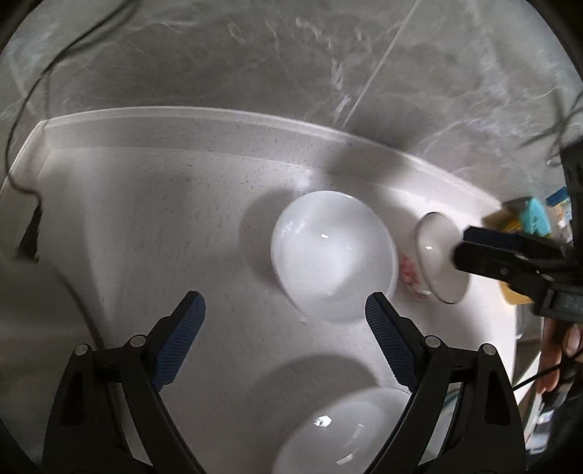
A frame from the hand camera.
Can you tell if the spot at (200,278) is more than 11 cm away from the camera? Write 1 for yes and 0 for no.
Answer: 1
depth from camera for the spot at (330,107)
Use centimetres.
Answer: 23 cm
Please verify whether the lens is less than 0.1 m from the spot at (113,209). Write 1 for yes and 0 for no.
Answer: 0
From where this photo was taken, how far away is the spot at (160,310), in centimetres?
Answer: 20 cm
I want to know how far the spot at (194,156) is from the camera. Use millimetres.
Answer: 278 mm
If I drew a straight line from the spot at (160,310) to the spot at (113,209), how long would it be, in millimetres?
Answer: 144 mm
